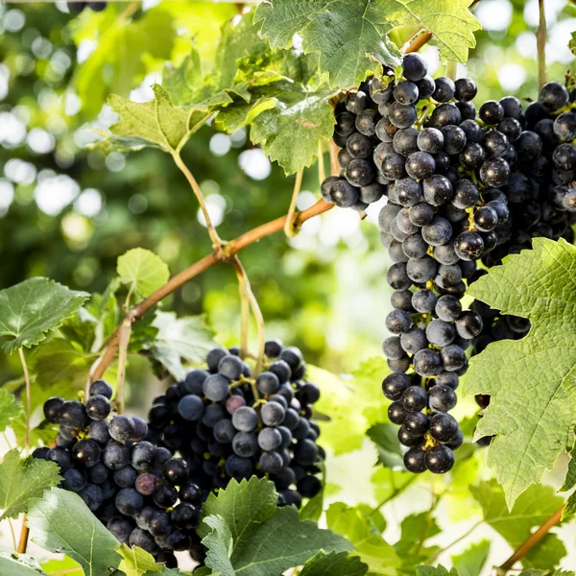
Judging from the image, the grape bunch seen at [125, 476] is about 13.1 centimeters long.
The distance of the vine stem seen at [199, 269] from the grape bunch seen at [125, 476] is about 13.5 centimeters.
The grape bunch seen at [125, 476] is at a depth of 63.5 centimeters.
